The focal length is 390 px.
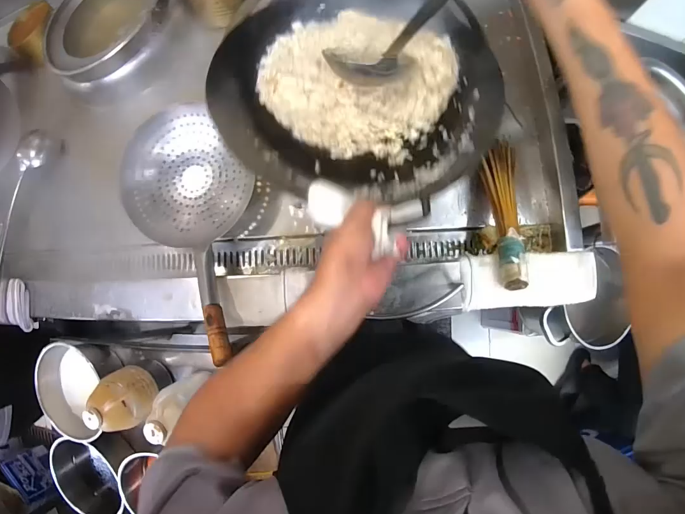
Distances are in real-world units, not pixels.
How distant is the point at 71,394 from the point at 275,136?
25.58 inches

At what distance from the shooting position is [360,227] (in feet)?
1.26

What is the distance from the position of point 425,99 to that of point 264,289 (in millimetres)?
412

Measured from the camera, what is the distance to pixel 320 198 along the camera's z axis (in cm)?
42.6

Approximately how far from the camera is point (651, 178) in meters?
0.21

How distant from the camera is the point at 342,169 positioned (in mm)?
559

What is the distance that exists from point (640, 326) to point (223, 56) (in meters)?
0.60

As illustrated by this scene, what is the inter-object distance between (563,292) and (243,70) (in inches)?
26.06

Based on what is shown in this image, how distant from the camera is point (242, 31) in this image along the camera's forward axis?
0.53m

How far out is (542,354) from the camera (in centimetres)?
137.6

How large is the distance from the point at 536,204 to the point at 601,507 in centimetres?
71.1

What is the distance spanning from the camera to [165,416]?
1.468ft

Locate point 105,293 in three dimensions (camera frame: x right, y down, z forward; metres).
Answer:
(-0.465, 0.074, 0.660)

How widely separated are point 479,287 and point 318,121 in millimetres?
384

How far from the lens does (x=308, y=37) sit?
0.61 metres

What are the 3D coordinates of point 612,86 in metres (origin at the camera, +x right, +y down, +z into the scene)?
(0.193, -0.123, 0.214)

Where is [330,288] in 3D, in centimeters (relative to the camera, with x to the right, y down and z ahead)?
(-1.1, 3.0, 36.9)

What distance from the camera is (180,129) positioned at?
0.67 metres
